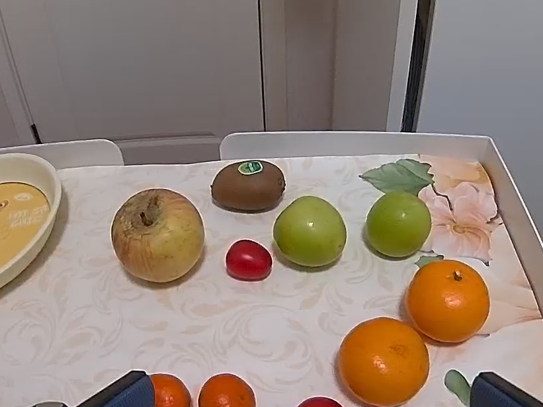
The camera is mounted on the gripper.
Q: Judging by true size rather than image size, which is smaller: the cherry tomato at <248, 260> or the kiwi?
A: cherry tomato
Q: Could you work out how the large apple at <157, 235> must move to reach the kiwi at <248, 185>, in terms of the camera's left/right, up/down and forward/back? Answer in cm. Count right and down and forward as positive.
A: [5.7, -4.6, 7.6]
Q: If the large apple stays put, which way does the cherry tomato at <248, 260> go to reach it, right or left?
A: left
